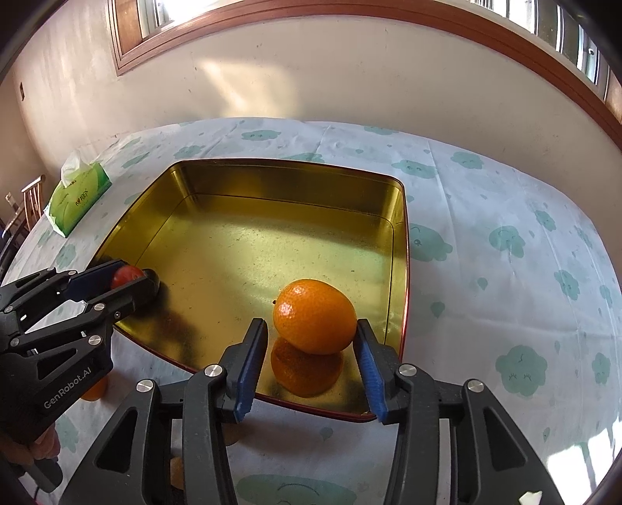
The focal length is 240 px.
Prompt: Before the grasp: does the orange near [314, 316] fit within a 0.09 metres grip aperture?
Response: Yes.

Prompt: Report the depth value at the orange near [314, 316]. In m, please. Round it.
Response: I'd estimate 0.10 metres.

